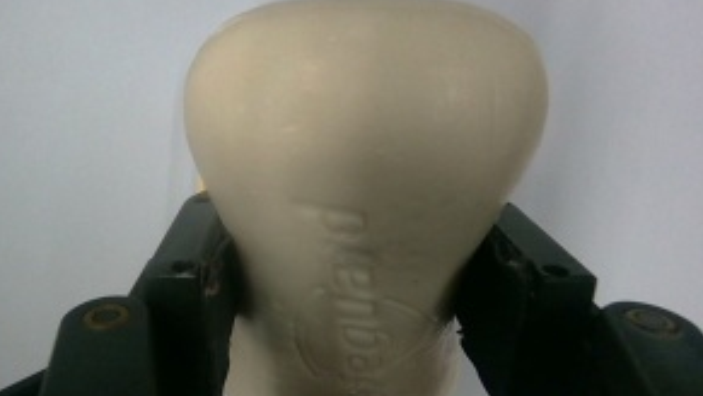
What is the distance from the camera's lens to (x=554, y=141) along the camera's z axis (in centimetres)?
23.7

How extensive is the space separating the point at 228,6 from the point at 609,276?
203 mm

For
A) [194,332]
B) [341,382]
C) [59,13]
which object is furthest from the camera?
[59,13]

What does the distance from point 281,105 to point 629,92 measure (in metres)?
0.22

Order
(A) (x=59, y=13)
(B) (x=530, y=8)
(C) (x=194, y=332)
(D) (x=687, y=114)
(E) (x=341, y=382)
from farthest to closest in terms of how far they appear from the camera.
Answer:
(D) (x=687, y=114) > (B) (x=530, y=8) > (A) (x=59, y=13) > (E) (x=341, y=382) > (C) (x=194, y=332)

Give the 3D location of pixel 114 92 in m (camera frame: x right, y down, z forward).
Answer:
(-0.091, -0.041, 0.194)

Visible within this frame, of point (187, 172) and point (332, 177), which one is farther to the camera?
point (187, 172)

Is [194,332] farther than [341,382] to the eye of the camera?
No

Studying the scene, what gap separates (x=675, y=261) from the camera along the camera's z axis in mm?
257

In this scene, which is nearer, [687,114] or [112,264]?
[112,264]

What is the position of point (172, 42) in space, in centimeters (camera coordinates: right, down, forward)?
(-6.9, -6.0, 19.6)

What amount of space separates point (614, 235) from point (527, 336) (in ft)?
0.66

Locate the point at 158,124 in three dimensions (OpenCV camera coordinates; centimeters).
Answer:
(-7.6, -2.9, 19.9)

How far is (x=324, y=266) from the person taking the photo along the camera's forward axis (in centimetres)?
7.3

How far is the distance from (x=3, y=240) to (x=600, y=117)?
25.3cm

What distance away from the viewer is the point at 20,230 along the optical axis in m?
0.19

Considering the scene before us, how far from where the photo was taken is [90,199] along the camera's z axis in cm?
19.6

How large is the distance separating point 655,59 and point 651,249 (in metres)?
0.08

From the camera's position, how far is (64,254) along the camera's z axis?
19.6cm

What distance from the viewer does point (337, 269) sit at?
7.3 cm

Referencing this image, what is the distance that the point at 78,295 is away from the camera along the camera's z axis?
0.20m

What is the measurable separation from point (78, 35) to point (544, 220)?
0.21 meters

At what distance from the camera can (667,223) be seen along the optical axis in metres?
0.25
